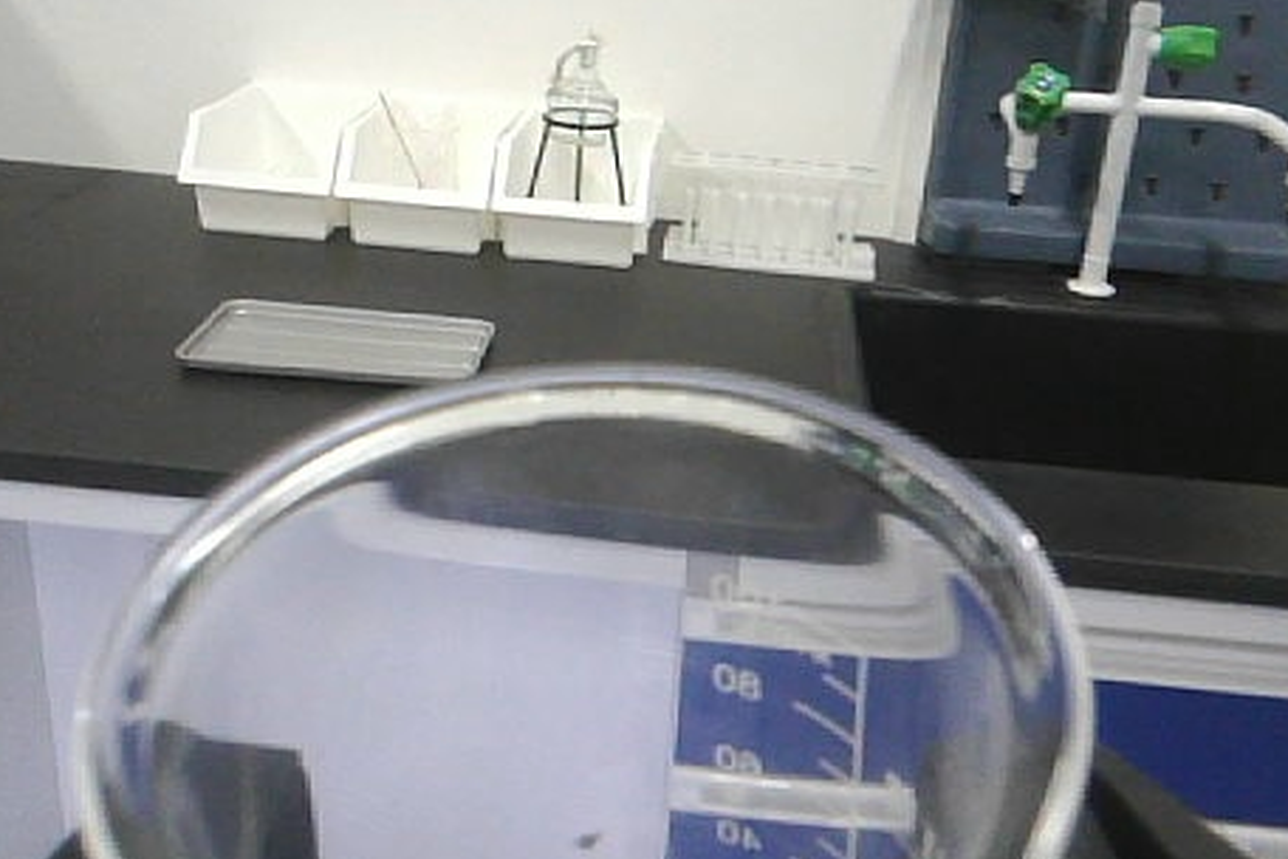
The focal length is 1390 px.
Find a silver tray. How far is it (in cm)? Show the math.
Position in the image: (252, 334)
Endpoints: (192, 332), (485, 353)
Size in pixels = sqrt((485 - 192)**2 + (353 - 332)**2) = 294 px
True size ~ 24.2 cm
Distance = focal length * true size / size in pixels = 1390 * 24.2 / 294 = 114.4 cm
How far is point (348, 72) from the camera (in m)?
1.58
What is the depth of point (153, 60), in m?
1.59
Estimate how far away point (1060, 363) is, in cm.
140.6
